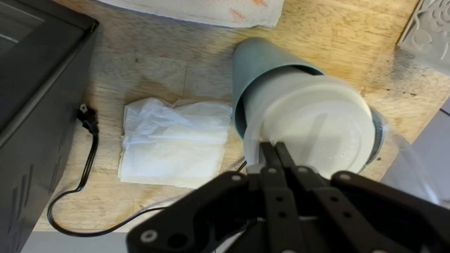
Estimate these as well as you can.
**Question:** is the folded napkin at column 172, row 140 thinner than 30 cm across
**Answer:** Yes.

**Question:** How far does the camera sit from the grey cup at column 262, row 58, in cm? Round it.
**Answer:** I'd say 22 cm.

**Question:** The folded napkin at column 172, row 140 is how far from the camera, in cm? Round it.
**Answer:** Depth: 37 cm.

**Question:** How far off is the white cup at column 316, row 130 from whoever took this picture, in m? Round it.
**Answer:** Its depth is about 0.16 m.

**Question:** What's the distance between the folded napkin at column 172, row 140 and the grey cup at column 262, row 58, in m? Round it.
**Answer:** Just about 0.20 m.

